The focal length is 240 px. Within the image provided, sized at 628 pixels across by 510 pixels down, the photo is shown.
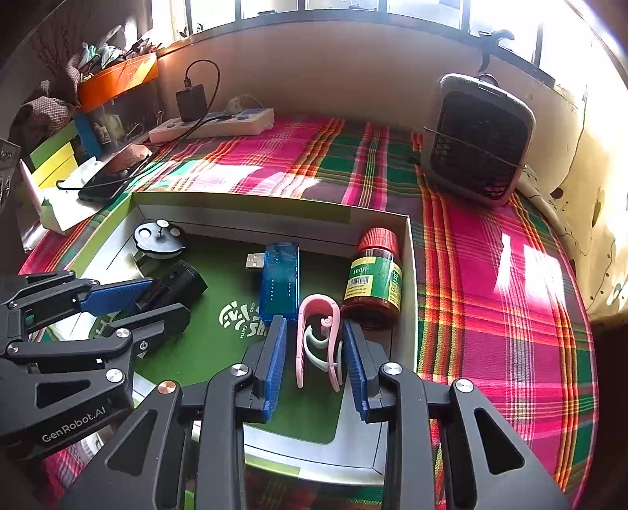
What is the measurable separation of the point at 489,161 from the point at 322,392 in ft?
0.83

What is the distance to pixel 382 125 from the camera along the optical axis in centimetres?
36.1

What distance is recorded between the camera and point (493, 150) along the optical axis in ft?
0.56

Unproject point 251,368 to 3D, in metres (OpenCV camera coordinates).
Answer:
(-0.022, 0.038, 0.079)

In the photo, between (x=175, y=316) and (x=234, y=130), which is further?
(x=234, y=130)

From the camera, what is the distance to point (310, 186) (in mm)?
229

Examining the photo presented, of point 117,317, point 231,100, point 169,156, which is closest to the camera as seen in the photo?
point 117,317

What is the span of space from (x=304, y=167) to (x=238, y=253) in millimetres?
139

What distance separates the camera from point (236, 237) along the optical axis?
0.592 feet

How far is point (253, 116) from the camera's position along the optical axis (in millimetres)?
326

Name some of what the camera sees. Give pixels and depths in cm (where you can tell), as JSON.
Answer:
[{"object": "grey fan heater", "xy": [479, 137], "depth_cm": 17.2}, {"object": "shallow green-lined box", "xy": [243, 204], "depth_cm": 16.6}, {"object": "pink clip", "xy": [318, 334], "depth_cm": 12.4}, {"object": "blue USB dongle", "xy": [280, 283], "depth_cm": 13.8}, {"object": "red-capped bottle", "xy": [375, 275], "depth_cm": 12.1}, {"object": "orange box", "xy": [118, 79]}]

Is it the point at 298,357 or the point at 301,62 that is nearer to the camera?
the point at 298,357

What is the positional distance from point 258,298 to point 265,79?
0.44m

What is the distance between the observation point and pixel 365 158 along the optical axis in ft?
0.91

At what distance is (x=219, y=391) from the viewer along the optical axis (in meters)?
0.07

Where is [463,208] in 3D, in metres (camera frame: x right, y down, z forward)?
(0.160, -0.058, 0.215)

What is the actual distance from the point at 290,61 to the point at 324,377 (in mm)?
480

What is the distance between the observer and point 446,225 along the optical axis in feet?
0.65
